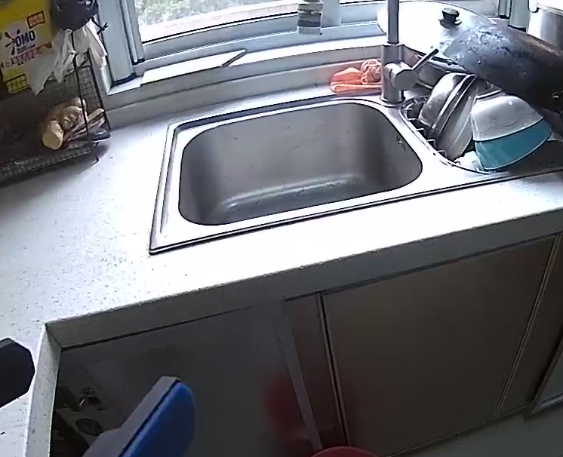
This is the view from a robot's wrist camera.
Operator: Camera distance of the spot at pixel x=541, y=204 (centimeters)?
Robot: 56.3 centimeters.
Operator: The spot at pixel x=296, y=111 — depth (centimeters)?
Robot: 91.2 centimeters.
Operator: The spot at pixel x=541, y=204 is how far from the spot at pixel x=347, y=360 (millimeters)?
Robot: 384 millimeters.
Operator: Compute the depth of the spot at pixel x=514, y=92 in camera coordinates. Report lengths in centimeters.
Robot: 60.4 centimeters.
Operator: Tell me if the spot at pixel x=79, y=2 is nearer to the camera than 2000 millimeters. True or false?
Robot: True.
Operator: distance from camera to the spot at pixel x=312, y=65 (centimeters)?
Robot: 96.5 centimeters.
